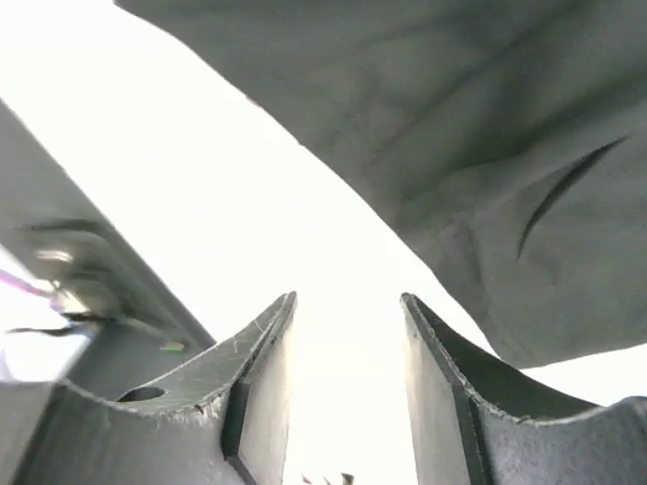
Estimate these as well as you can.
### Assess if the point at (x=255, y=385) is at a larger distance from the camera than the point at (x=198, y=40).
no

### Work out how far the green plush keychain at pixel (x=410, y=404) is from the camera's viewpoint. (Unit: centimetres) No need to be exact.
I don't see any green plush keychain in this image.

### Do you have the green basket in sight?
no

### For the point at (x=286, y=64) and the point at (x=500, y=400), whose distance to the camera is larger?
the point at (x=286, y=64)

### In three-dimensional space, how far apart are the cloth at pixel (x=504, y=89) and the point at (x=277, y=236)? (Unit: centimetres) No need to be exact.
around 13 centimeters

